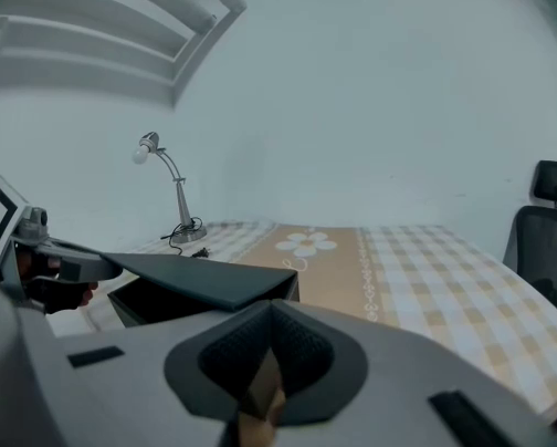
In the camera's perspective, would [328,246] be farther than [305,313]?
Yes

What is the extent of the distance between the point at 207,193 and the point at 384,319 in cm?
84.3

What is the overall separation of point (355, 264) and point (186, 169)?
90.5 centimetres

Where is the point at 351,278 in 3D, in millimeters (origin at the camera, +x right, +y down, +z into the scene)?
(143, 106, 303)

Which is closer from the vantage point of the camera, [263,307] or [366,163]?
[263,307]

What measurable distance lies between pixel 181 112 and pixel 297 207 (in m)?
0.82

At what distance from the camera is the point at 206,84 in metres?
0.64

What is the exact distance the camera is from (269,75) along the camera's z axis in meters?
0.54

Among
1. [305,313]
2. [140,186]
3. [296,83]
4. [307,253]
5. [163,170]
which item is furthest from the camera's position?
[163,170]

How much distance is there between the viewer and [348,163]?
547mm

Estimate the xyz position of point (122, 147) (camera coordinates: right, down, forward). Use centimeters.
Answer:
(-70.0, -33.9, 52.7)

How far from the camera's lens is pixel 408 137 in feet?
1.48

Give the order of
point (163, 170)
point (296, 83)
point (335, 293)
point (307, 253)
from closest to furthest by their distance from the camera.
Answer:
point (335, 293)
point (307, 253)
point (296, 83)
point (163, 170)

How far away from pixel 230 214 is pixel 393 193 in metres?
0.69

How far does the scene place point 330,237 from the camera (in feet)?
1.70

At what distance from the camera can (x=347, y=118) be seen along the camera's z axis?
50.4cm

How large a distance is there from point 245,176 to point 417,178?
0.67 meters

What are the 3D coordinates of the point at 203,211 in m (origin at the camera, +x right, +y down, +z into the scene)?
(-0.400, -0.061, 0.839)

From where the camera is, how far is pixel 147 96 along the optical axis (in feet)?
1.92

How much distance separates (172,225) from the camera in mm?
803

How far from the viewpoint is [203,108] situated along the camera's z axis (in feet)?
2.22

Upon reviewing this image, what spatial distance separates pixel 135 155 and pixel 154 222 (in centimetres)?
44.8
